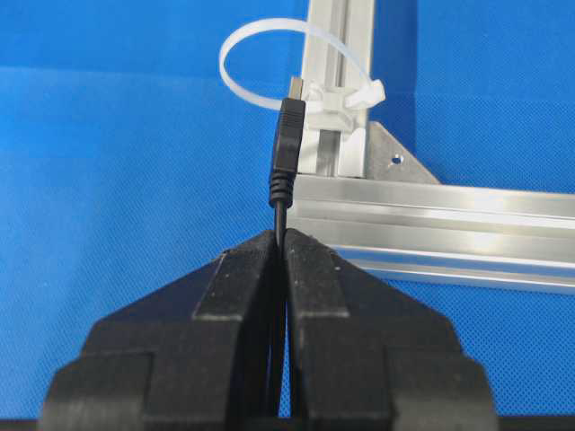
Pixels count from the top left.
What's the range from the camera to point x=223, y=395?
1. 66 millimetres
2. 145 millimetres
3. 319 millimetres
1
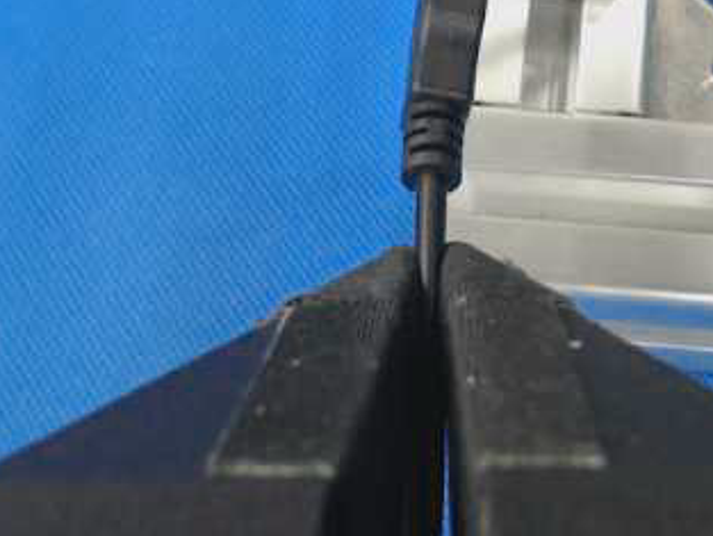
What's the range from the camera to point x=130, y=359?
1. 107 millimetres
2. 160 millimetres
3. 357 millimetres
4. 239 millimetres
4
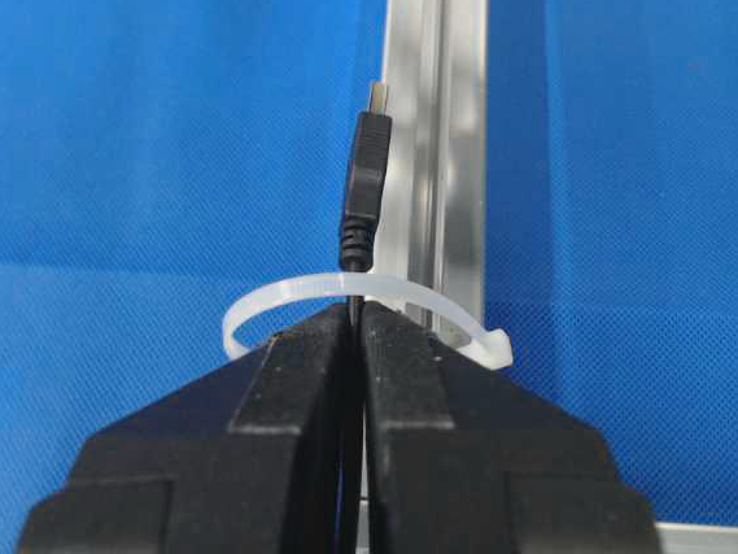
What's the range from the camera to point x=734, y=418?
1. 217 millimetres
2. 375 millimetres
1
